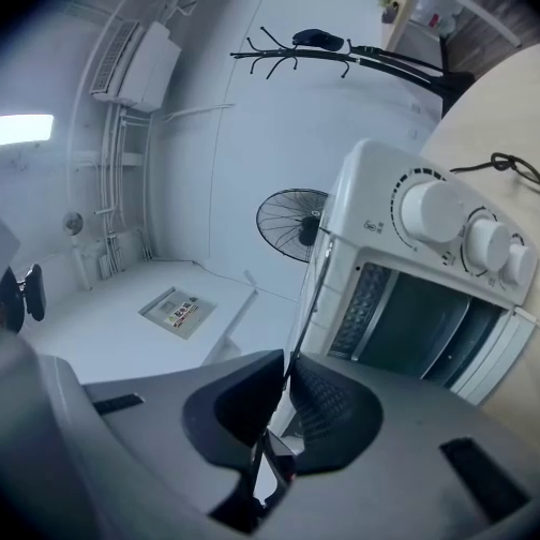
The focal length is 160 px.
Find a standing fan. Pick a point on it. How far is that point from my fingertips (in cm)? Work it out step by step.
Where the fingertips would meet: at (275, 345), depth ≈ 10.7 cm
Standing fan: at (291, 222), depth ≈ 111.3 cm
Forward = object depth − fingertip depth = 111.3 − 10.7 = 100.6 cm
Right of the fingertips ≈ 4.9 cm
Down from the fingertips ≈ -38.5 cm
Straight-line distance = √(forward² + right² + down²) = √(100.6² + 4.9² + (-38.5)²) = 107.8 cm
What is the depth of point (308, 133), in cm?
113.0
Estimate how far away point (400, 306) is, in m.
0.32
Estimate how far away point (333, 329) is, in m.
0.12
